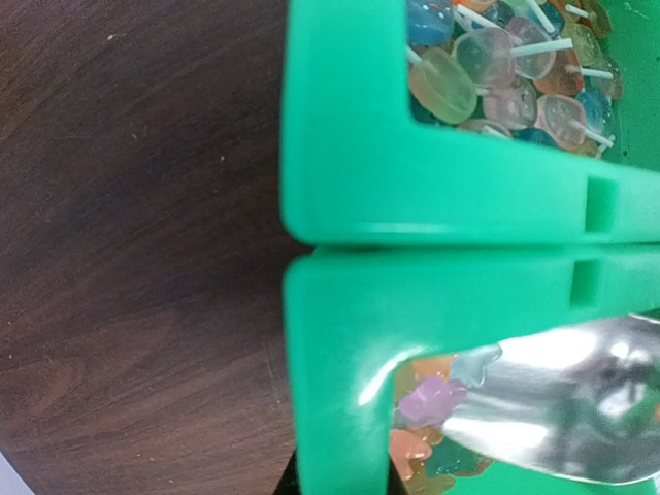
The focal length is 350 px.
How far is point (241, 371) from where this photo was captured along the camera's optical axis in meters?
0.15

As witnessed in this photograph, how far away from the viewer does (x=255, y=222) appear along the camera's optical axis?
142mm

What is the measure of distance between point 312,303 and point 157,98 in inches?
5.30

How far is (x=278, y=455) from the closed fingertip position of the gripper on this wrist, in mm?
97

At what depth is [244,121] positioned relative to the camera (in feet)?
0.44

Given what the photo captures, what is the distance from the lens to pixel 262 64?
129mm

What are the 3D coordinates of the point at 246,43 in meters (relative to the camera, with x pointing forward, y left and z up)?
(0.126, 0.039, 0.092)

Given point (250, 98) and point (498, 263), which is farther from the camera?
point (250, 98)

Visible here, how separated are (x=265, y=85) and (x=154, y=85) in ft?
0.17

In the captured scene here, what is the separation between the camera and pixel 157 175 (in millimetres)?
135

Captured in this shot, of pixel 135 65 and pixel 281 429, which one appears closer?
pixel 135 65

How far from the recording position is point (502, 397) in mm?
118

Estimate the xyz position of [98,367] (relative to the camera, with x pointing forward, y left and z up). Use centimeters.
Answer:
(15.2, 13.1, -6.0)

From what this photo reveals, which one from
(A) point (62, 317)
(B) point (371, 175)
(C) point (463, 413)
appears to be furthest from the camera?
(A) point (62, 317)

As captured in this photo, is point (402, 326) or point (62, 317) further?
point (62, 317)

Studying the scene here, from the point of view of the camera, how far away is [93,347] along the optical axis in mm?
150

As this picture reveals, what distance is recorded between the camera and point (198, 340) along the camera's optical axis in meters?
0.15

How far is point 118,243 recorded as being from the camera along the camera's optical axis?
14.0 cm

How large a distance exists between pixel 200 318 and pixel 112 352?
5.9cm

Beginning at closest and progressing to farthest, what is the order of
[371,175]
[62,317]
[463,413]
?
[371,175], [463,413], [62,317]

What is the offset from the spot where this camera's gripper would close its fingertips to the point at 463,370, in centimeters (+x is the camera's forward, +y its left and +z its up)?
(2.1, -4.4, 1.3)

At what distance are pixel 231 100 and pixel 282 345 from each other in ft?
0.36

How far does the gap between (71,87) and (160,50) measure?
53 mm

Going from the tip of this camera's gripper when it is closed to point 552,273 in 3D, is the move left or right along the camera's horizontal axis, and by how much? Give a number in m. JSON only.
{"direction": "right", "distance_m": 0.036}

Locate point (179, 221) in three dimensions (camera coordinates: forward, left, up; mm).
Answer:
(140, 69, 16)

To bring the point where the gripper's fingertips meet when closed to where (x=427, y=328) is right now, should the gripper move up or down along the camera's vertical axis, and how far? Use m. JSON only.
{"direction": "up", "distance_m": 0.042}
